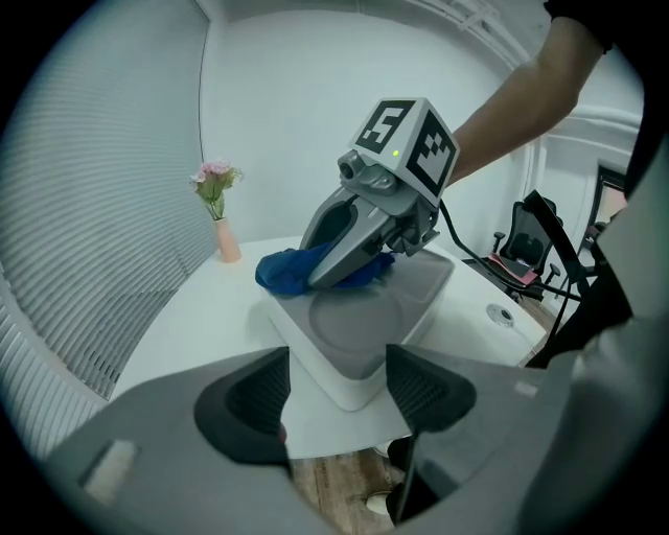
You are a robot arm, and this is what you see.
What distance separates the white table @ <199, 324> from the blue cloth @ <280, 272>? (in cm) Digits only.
23.3
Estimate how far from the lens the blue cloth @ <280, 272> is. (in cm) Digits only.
14.8
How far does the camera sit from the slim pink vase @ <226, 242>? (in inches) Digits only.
15.5
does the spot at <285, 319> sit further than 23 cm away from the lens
No.
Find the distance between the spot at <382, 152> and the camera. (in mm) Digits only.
100
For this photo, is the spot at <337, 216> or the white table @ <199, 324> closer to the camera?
spot at <337, 216>
